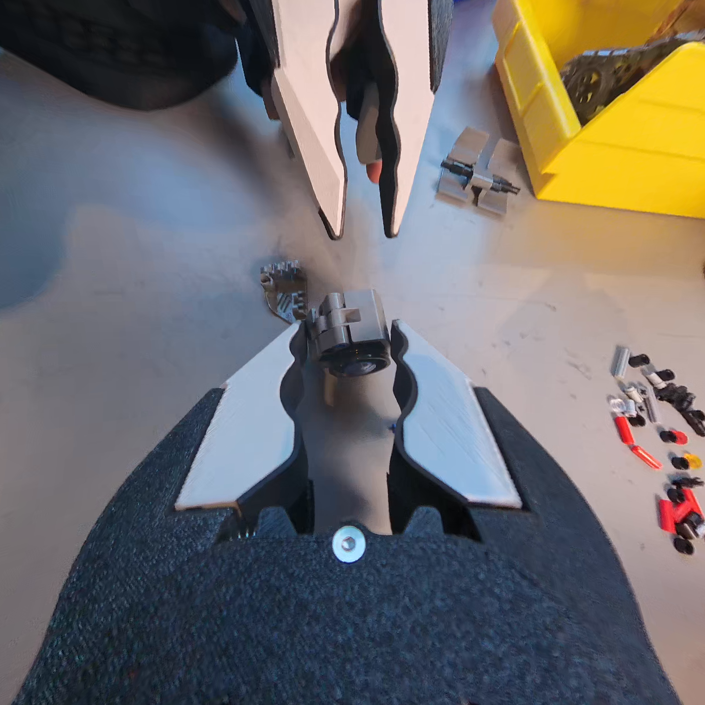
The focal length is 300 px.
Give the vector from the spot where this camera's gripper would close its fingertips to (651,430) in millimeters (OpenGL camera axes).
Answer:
(186, -63, -31)

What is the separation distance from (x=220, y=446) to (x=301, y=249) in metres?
0.148

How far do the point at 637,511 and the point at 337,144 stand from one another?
246 millimetres

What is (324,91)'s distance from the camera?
0.120m

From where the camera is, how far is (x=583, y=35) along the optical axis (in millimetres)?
287

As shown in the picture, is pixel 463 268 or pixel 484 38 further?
pixel 484 38

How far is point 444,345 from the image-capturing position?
0.183 meters

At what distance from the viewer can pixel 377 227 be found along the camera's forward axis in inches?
8.14

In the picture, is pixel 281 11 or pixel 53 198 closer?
pixel 281 11

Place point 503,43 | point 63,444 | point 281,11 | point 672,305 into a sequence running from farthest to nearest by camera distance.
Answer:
point 503,43 > point 672,305 > point 63,444 > point 281,11

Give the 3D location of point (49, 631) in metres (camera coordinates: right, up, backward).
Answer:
(-0.115, -0.106, -0.112)

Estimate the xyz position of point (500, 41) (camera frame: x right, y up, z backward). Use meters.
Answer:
(0.131, 0.275, -0.262)

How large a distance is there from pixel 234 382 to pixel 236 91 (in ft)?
0.850

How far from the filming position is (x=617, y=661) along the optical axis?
42 millimetres

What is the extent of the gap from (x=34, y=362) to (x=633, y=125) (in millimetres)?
357

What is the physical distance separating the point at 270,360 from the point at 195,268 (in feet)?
0.357

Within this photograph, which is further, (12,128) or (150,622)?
(12,128)

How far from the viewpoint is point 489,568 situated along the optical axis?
1.91 inches

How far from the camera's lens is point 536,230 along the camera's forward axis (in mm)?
230

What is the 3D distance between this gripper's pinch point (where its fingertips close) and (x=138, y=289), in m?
0.122

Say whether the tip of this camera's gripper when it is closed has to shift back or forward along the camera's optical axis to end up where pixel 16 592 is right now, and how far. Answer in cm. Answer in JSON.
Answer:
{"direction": "back", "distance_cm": 3.7}

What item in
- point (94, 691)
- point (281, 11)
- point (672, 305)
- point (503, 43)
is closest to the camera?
point (94, 691)

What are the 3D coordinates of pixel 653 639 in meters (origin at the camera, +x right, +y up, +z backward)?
(0.146, -0.140, -0.144)

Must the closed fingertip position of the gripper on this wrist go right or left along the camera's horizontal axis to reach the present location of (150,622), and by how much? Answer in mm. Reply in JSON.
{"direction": "left", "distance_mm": 29}

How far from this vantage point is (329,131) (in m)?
0.124

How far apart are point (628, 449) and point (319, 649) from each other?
21.8 cm

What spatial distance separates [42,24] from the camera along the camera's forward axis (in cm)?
19.4
